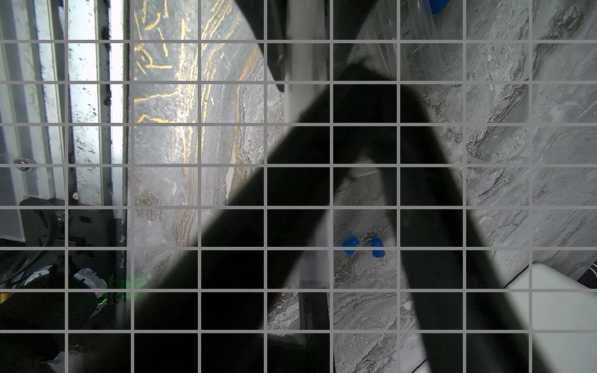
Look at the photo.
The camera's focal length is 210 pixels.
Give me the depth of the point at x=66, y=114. 183 millimeters
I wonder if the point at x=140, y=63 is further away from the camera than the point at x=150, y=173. nope
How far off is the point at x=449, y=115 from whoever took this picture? 228 millimeters
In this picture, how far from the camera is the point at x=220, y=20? 172 millimeters
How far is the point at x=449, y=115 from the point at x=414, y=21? 96 millimeters
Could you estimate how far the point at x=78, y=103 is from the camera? 181 millimeters
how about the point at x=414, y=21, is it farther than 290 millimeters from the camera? nope
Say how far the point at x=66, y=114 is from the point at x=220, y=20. 155 millimeters
